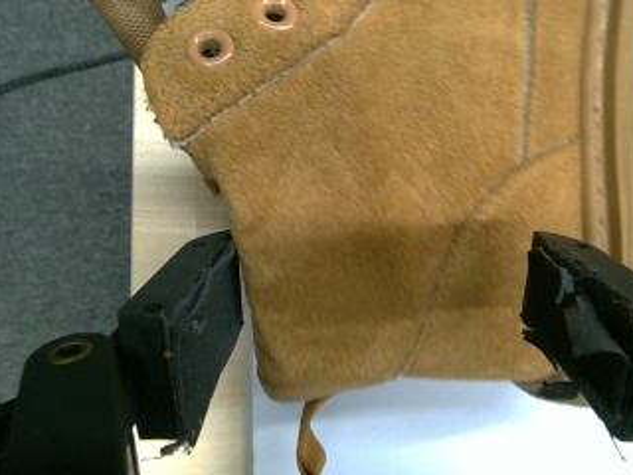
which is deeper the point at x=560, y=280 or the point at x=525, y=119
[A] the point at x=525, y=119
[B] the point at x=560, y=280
[A] the point at x=525, y=119
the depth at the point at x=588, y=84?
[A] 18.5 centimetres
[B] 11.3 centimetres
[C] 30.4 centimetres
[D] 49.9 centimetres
[B] 11.3 centimetres
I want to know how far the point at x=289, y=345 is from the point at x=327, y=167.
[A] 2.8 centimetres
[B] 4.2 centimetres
[B] 4.2 centimetres
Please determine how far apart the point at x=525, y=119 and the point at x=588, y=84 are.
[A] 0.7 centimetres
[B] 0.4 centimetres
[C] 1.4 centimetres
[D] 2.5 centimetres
[D] 2.5 centimetres
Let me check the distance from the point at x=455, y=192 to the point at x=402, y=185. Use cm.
1.4 centimetres
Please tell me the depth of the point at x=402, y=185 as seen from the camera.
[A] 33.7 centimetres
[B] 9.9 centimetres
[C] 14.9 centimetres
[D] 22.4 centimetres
[B] 9.9 centimetres
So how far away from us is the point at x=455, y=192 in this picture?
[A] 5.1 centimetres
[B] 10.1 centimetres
[B] 10.1 centimetres
